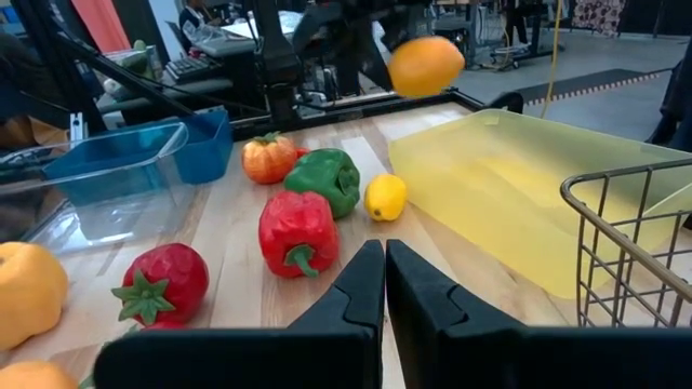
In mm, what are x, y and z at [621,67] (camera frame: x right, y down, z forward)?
(2858, -1380, 3677)

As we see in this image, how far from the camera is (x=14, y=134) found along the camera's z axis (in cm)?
115.5

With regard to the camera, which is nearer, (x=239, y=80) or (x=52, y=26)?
(x=52, y=26)

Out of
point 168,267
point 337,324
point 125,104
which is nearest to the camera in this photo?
point 337,324

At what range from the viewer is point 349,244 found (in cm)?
37.5

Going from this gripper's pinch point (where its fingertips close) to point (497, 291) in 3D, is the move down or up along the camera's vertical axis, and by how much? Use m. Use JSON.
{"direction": "down", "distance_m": 0.060}

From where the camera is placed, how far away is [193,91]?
38.14 inches

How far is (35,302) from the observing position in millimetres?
296

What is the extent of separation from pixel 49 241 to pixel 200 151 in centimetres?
22.2

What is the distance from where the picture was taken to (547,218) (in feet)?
1.200

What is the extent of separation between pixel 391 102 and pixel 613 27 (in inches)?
217.10

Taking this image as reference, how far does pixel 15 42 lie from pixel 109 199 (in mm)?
1241

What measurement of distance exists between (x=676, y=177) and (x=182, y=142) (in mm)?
546

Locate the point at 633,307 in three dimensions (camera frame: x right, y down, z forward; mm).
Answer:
(211, 83, 260)

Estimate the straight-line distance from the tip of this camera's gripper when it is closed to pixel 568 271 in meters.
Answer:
0.215

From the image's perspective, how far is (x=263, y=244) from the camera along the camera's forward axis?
1.028 ft

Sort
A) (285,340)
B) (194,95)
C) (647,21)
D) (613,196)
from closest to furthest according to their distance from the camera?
(285,340) → (613,196) → (194,95) → (647,21)

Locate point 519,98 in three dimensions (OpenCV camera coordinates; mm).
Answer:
(310, -182, 643)

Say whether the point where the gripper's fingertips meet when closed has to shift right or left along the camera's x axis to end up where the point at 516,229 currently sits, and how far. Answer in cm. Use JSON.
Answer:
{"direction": "right", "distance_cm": 12.4}

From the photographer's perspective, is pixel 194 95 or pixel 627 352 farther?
pixel 194 95

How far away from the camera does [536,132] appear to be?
442 millimetres

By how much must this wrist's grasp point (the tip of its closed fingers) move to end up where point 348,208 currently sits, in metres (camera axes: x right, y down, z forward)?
(-0.014, -0.006, 0.295)

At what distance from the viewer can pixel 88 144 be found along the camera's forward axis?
0.513 meters

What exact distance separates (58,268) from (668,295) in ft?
1.733

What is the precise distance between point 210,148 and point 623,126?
3032mm

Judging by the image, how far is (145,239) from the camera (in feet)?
1.435

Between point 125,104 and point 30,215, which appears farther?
point 125,104
